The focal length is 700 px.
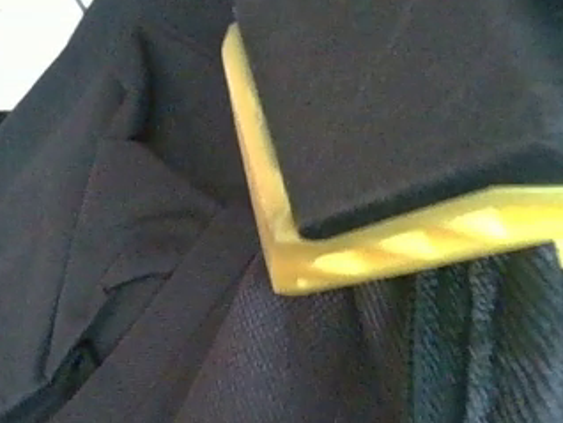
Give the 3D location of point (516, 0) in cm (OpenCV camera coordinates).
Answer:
(1.9, -1.7, 6.1)

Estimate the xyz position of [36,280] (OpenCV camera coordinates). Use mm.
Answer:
(-96, 27, 270)

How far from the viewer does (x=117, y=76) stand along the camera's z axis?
299mm

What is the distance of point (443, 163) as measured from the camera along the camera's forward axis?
2.50 inches

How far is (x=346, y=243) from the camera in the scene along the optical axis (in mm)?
84

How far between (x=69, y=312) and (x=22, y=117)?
0.103 meters

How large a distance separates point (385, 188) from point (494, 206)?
0.012m

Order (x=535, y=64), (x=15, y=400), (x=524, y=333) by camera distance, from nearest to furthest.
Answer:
(x=535, y=64) < (x=524, y=333) < (x=15, y=400)

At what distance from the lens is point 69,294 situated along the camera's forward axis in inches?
10.30

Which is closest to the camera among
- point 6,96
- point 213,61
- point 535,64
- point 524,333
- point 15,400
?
point 535,64

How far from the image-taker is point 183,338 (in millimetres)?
243

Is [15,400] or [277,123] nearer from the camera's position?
[277,123]

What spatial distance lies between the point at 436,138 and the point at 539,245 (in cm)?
2.9

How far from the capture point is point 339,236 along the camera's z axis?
8.1 cm

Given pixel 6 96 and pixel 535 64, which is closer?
pixel 535 64

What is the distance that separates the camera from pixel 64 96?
1.020 feet

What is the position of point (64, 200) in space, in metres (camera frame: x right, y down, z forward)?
(-0.087, -0.004, 0.282)

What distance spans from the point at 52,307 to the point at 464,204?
8.85 inches

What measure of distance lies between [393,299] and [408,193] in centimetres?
3.5

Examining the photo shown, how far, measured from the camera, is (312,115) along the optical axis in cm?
8.0

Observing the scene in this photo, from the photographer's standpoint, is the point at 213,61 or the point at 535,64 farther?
the point at 213,61

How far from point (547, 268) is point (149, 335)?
0.185 metres

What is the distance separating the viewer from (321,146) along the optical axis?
3.05 inches
